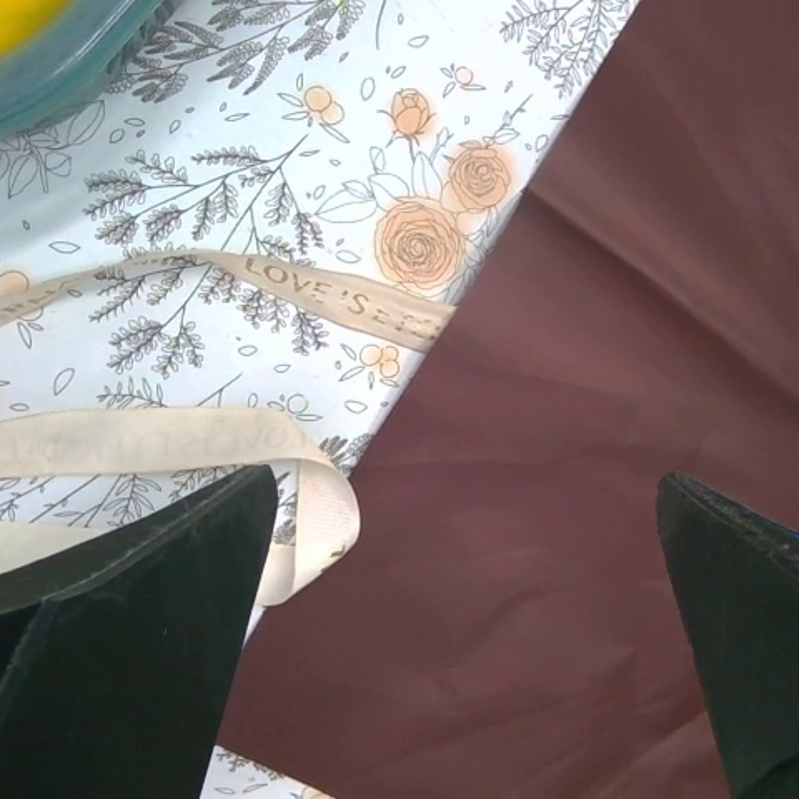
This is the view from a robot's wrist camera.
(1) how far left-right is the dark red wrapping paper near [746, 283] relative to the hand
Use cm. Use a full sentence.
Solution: Seen from the wrist camera, the dark red wrapping paper near [746, 283] is offset from the fingertips by 13.8cm to the right.
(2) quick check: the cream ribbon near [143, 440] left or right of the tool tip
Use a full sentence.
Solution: In this image, the cream ribbon near [143, 440] sits on the gripper's left.
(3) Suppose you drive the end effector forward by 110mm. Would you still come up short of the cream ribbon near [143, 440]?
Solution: no
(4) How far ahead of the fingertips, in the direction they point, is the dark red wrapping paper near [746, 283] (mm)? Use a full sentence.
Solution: The axial distance from the jaws to the dark red wrapping paper near [746, 283] is 172mm.
